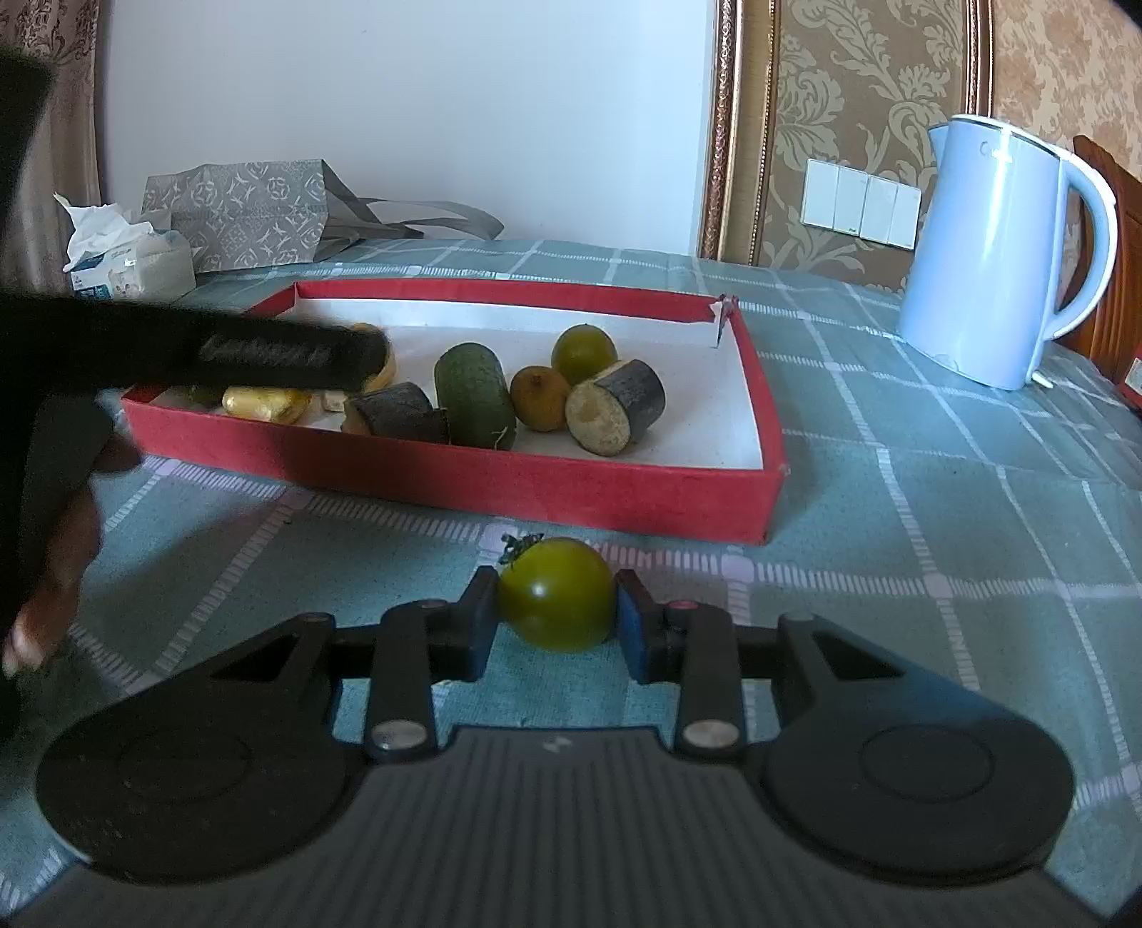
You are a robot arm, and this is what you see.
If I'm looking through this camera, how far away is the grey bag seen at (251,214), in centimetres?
49.0 centimetres
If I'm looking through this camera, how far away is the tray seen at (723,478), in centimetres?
17.4 centimetres
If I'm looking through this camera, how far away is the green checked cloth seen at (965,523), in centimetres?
20.3 centimetres
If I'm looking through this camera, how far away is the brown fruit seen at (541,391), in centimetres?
24.0 centimetres
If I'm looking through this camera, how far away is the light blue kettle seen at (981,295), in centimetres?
33.1 centimetres
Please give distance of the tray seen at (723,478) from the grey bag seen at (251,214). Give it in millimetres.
582 millimetres
